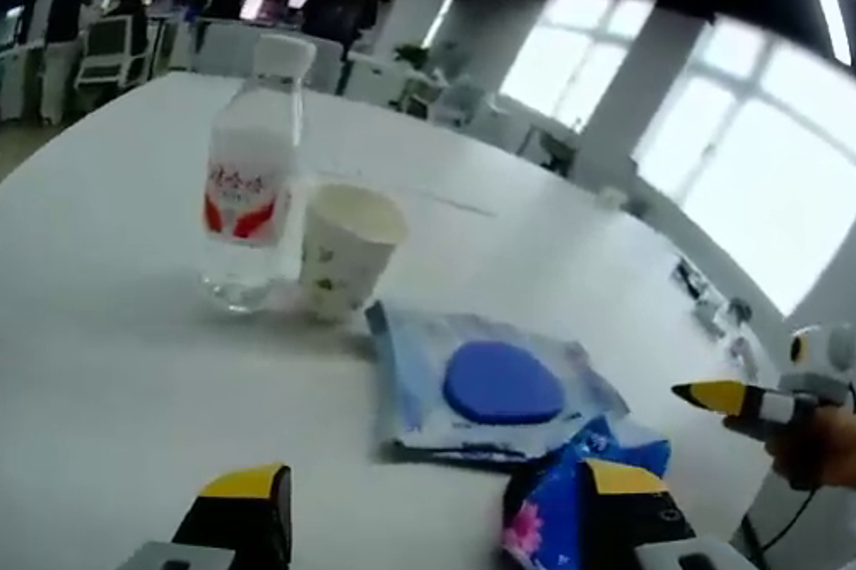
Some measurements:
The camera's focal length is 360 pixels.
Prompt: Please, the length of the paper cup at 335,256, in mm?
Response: 94 mm

